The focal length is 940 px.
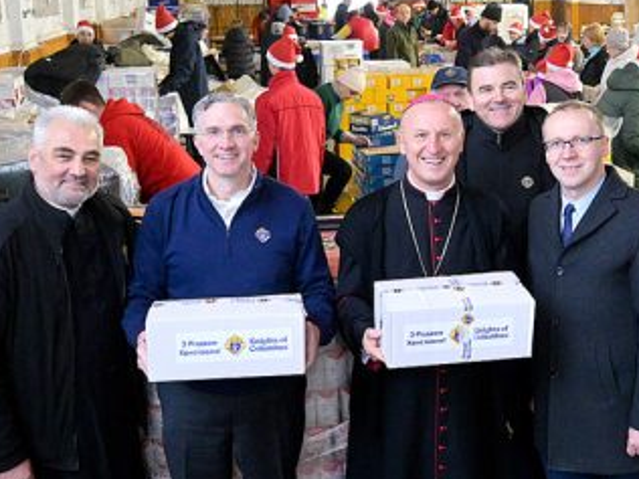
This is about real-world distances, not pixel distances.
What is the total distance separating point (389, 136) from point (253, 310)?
393cm

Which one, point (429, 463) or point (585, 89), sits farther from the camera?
point (585, 89)

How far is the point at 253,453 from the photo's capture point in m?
2.95

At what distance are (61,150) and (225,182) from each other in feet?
1.58

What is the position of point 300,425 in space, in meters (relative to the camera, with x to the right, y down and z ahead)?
(-0.06, 0.61, 3.06)

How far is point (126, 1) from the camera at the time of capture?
63.7 ft

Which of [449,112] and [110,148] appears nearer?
[449,112]

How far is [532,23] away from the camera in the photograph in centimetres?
1533

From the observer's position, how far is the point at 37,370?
2721 millimetres

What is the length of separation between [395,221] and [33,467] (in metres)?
1.32

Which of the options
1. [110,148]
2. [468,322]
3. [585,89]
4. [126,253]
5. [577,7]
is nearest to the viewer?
[468,322]

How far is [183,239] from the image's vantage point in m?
2.86

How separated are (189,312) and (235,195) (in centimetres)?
45

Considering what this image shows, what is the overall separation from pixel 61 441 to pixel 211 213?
0.81 m

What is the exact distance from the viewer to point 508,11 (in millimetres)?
14562

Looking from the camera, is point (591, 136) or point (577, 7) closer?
point (591, 136)

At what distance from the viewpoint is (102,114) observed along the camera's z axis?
190 inches

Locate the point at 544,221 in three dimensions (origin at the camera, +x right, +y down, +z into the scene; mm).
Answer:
(694, -56, 2883)

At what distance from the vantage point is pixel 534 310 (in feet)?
9.08

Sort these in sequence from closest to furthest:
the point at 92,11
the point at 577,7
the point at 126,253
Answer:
the point at 126,253, the point at 92,11, the point at 577,7

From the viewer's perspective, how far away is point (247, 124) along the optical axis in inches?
112

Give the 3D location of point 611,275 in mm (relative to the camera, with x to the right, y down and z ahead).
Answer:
(848, 106, 2706)

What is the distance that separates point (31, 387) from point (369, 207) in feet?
3.75
